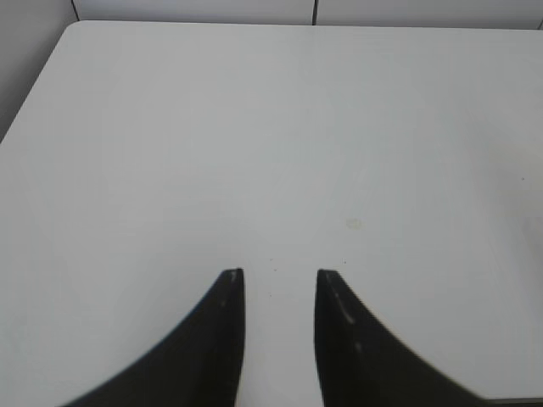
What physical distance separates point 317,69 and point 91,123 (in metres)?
0.291

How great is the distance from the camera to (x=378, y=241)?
0.382 metres

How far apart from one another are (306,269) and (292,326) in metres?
0.053

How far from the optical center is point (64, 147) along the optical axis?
445mm

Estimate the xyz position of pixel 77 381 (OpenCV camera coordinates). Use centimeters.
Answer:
(-13.9, 13.4, 29.7)

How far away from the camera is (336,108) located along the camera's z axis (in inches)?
19.91

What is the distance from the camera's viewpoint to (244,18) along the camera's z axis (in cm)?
63.1

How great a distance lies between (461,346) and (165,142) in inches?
13.47

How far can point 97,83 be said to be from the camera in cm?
51.8

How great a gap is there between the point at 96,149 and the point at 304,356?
30.1 centimetres

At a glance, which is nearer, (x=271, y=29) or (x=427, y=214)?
(x=427, y=214)

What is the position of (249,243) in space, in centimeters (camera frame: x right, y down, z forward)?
(-2.2, 4.7, 37.5)

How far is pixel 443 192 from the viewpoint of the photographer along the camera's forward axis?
42.5 centimetres

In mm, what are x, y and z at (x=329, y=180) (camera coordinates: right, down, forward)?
(57, -12, 428)

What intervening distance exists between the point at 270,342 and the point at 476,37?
554 mm

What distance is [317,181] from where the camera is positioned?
426 mm

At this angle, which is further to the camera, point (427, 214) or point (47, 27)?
point (47, 27)

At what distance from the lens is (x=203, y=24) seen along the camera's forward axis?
2.046 ft

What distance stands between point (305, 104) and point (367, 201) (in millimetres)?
159

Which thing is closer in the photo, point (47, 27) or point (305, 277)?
point (305, 277)

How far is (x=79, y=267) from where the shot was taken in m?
0.354
